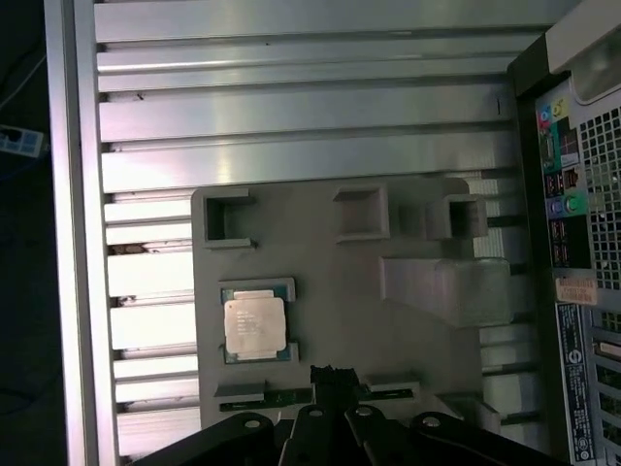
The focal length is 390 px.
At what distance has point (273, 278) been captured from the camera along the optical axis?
11.45 inches

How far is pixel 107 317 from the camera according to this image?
11.39 inches

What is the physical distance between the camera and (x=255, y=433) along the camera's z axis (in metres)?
0.105

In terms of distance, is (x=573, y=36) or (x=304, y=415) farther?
(x=573, y=36)

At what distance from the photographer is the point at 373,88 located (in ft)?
1.016

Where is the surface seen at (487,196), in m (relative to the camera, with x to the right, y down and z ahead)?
(0.145, -0.034, 0.312)

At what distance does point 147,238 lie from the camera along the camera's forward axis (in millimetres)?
295

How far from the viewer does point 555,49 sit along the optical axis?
253 mm

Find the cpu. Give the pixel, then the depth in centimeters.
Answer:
[254, 324], 27.5 centimeters

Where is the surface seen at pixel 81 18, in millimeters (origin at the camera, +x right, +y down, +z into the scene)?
(-178, -171, 296)

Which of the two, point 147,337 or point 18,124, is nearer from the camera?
point 147,337

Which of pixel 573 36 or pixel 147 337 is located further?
pixel 147 337

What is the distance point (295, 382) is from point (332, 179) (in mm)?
159

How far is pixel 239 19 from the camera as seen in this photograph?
305mm

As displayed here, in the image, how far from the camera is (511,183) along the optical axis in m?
0.313

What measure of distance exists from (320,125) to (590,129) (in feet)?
0.607

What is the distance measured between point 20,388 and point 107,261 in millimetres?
1086

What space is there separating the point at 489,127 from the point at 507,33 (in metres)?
0.082
